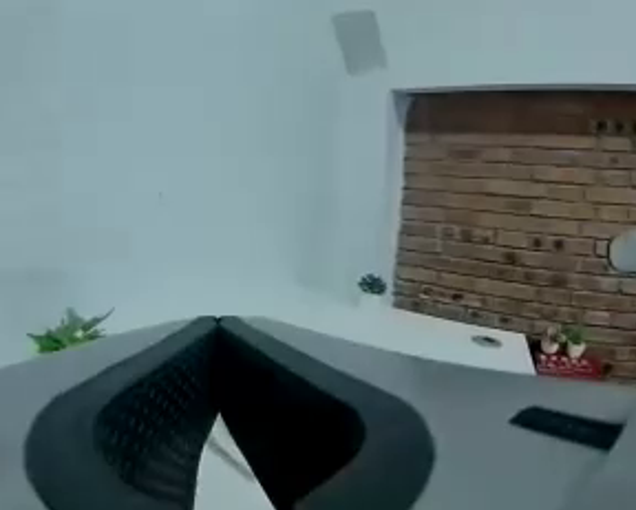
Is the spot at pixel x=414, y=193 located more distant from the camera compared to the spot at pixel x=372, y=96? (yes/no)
Yes

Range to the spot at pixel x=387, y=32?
40.4 inches

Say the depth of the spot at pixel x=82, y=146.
13.0 inches

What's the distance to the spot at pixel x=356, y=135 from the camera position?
44.4 inches

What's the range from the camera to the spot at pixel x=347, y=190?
45.9 inches

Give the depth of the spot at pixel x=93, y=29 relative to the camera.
11.4 inches

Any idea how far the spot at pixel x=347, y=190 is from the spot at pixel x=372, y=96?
13.3 inches

